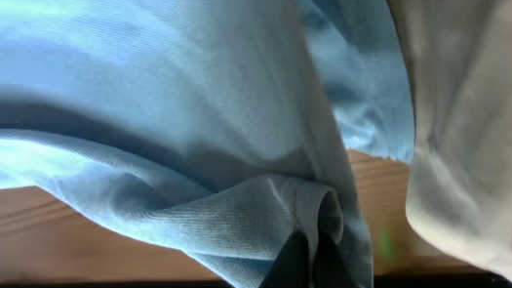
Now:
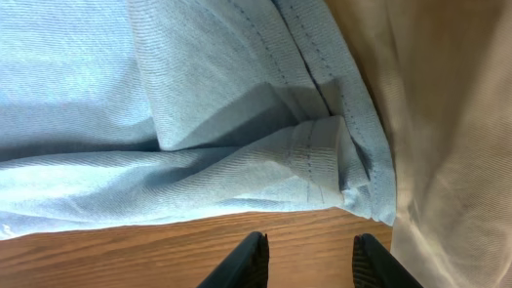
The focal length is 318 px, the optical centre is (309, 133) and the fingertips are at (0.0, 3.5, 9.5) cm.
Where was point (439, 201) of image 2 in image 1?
[463, 115]
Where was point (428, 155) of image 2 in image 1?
[453, 67]
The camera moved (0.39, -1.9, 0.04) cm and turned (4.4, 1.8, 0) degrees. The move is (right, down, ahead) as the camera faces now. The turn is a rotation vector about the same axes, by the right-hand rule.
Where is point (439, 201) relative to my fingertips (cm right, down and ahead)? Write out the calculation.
Same point in image 1: (463, 115)
Lens distortion: small
With the camera's turn undone = (463, 115) rotated by (-4.4, -1.8, 0) degrees = (451, 140)
Parallax in y = 140 - 201 = -61 px
Pixels from centre = 140 - 133 = 7 px
Depth = (focal length * move down - pixels from centre * move ahead) / parallax = (318 * (-1.9) - 7 * 0.04) / (-61) = (-604.2 - 0.28) / (-61) = -604.48 / (-61) = 9.9 cm
Right of the camera = (x - centre x) * depth / focal length = (439 - 309) * 9.9 / 318 = 4.0 cm
Down from the camera = (y - centre y) * depth / focal length = (201 - 133) * 9.9 / 318 = 2.1 cm
From the fingertips = (right, down, depth) - fingertips = (4.0, 2.1, 9.9) - (0.0, 3.5, 9.5) = (4.0, -1.4, 0.4) cm
Would the fingertips close on that exact spot? maybe
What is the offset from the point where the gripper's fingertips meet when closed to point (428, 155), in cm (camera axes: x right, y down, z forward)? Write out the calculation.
Same point in image 1: (453, 67)
Lens distortion: small
With the camera's turn undone = (453, 67) rotated by (-4.4, -1.8, 0) degrees = (439, 93)
Parallax in y = 93 - 155 = -62 px
Pixels from centre = 93 - 133 = -40 px
Depth = (focal length * move down - pixels from centre * move ahead) / parallax = (318 * (-1.9) - (-40) * 0.04) / (-62) = (-604.2 - (-1.6)) / (-62) = -602.6 / (-62) = 9.7 cm
Right of the camera = (x - centre x) * depth / focal length = (428 - 309) * 9.7 / 318 = 3.6 cm
Down from the camera = (y - centre y) * depth / focal length = (155 - 133) * 9.7 / 318 = 0.7 cm
From the fingertips = (right, down, depth) - fingertips = (3.6, 0.7, 9.7) - (0.0, 3.5, 9.5) = (3.6, -2.8, 0.2) cm
Would the fingertips close on that exact spot? no
